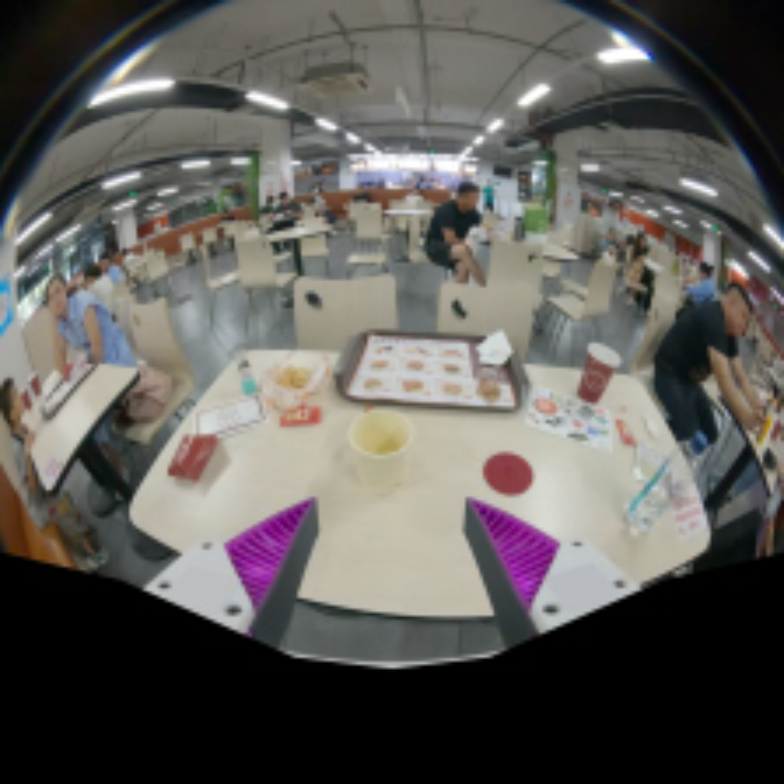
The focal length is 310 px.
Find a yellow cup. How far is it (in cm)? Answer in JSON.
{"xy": [379, 442], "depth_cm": 48.2}
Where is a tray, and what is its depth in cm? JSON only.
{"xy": [512, 372], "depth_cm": 68.0}
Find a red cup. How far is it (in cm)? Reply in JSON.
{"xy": [603, 362], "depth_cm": 54.5}
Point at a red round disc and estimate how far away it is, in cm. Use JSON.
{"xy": [509, 474], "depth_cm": 47.9}
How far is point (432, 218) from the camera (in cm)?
235.6
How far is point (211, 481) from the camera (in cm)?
45.8
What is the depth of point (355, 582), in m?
0.342
